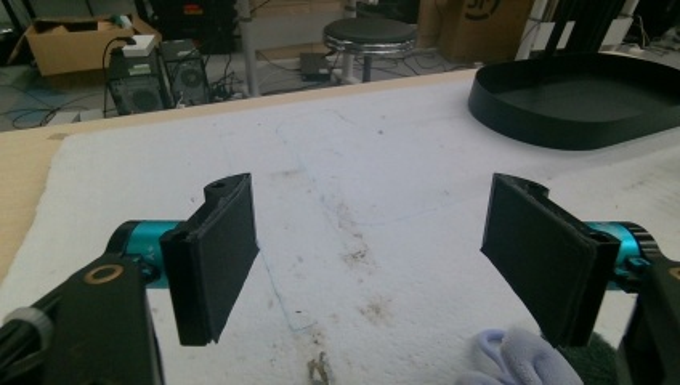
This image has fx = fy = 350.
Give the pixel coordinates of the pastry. I can't see the pastry here.
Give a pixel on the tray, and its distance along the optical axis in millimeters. (560, 127), 307 millimeters
